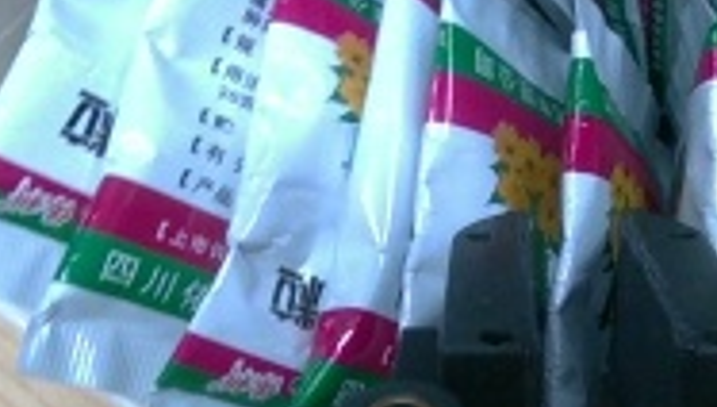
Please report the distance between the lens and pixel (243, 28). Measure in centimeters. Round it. 12 cm
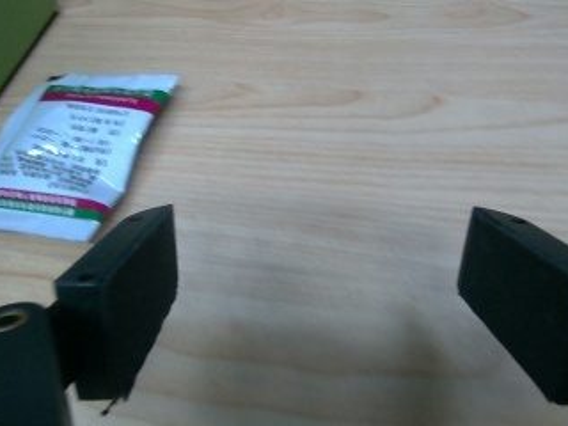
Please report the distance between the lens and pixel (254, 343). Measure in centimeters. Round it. 11 cm
